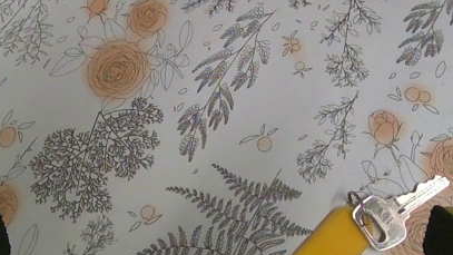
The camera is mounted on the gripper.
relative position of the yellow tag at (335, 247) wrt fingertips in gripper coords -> The move is 60 millimetres to the right, 99 millimetres down and 83 millimetres forward.
